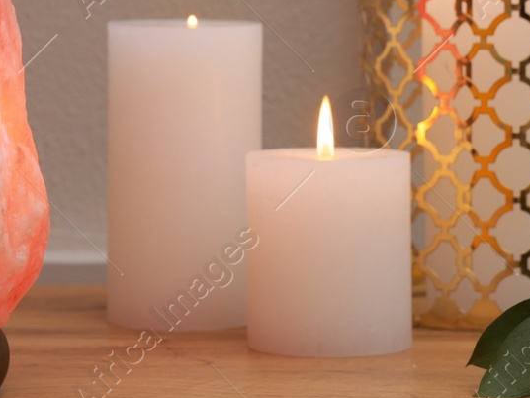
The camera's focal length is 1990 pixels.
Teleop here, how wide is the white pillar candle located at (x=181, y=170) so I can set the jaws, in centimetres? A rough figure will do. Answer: 5
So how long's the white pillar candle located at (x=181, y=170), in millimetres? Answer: 120
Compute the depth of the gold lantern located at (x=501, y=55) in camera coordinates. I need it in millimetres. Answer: 770
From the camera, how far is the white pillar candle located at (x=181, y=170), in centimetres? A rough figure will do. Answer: 77
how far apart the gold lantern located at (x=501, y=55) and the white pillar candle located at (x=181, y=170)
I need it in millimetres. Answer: 131
